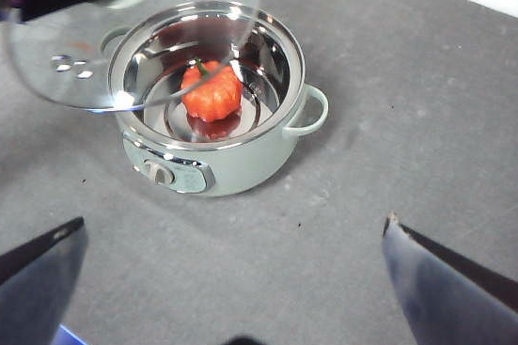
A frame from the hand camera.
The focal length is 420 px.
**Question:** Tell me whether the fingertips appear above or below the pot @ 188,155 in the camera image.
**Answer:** Below

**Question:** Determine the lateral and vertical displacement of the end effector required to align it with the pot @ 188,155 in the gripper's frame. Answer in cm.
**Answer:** Left: 5.1cm, down: 10.1cm

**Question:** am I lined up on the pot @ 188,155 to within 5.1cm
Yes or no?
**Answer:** No

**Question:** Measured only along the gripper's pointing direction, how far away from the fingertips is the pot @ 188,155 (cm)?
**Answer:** Roughly 30.7cm

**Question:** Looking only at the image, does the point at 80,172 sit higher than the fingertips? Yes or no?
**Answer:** Yes

